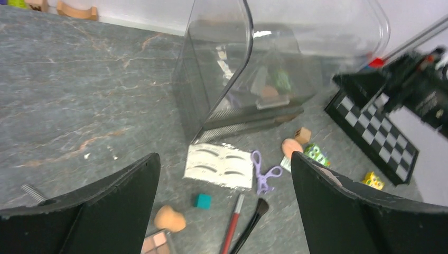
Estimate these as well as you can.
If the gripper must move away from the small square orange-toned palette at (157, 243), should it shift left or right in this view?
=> right
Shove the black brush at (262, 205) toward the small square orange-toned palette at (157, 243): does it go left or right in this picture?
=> left
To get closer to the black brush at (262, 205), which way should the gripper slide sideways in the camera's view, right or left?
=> right
